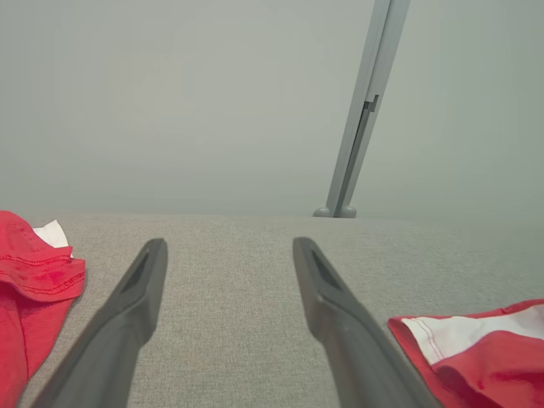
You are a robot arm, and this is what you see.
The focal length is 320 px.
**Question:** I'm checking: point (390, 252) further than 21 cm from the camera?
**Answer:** yes

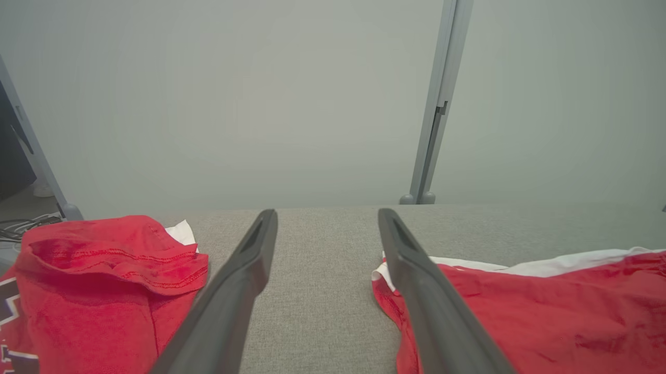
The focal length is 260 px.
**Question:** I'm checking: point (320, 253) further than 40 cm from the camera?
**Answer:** no

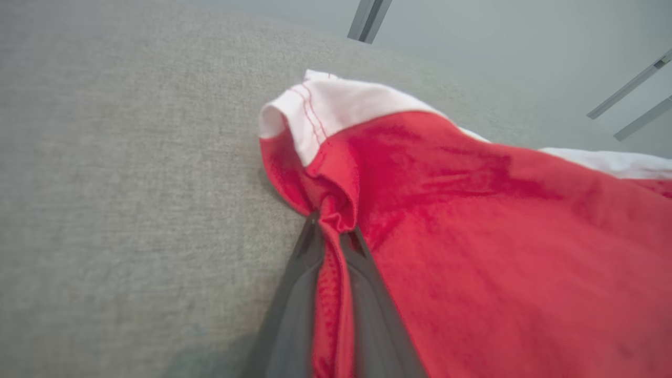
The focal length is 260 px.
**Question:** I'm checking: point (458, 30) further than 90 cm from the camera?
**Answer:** no

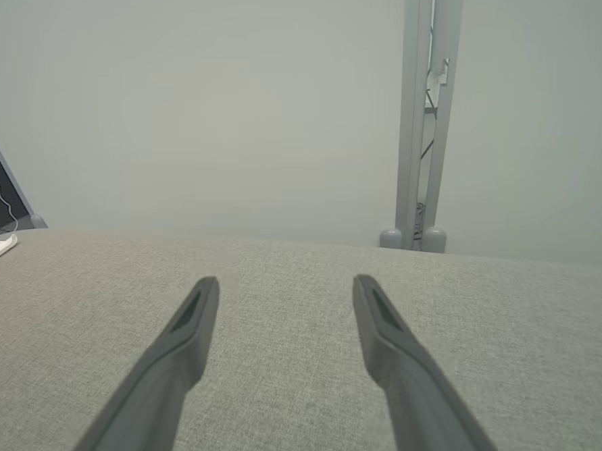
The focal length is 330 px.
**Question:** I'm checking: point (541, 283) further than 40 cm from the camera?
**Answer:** no

